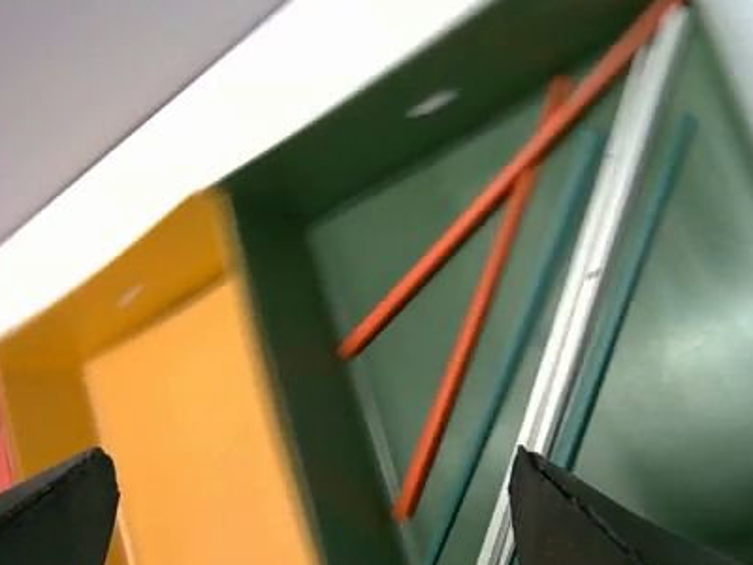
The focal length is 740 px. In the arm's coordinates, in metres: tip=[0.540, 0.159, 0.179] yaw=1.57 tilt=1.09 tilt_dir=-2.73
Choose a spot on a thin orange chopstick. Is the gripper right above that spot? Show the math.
Thin orange chopstick: pixel (637, 36)
Where the gripper would land: (583, 454)
Gap right in the image ≈ 0.025 m
Gap up in the image ≈ 0.151 m
Image right, in the arm's axes = (cos(yaw), sin(yaw)) = (cos(1.57), sin(1.57)) = (0.001, 1.000)
Image up, in the arm's axes = (-sin(yaw), cos(yaw)) = (-1.000, 0.001)
Move = gap right × image right + gap up × image up = 0.025 × (0.001, 1.000) + 0.151 × (-1.000, 0.001) = (-0.151, 0.025) m
Goal = tip + move = (0.540, 0.159) + (-0.151, 0.025) = (0.389, 0.184) m
Distance to move = √((-0.151)² + 0.025²) = 0.153 m
Lined up (within 0.02 m)? 0.153 ≥ 0.02, so no
